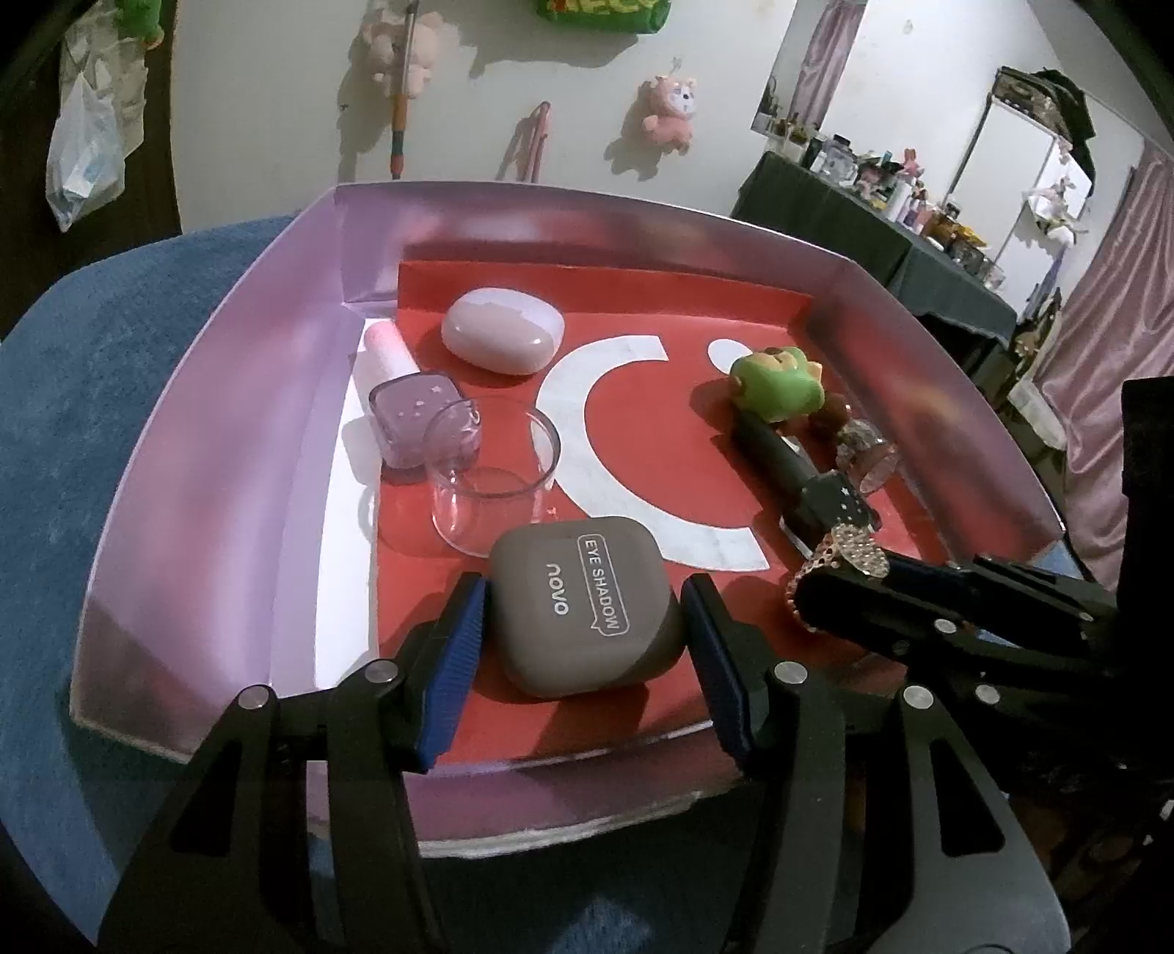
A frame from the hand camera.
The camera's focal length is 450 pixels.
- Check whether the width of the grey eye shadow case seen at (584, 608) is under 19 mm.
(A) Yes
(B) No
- B
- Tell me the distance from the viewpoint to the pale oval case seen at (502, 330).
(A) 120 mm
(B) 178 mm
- B
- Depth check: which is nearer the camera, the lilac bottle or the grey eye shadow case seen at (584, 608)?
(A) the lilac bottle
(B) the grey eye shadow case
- B
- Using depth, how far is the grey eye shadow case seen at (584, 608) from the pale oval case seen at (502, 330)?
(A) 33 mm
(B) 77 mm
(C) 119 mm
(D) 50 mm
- C
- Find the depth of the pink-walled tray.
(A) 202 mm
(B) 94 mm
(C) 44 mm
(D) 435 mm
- B
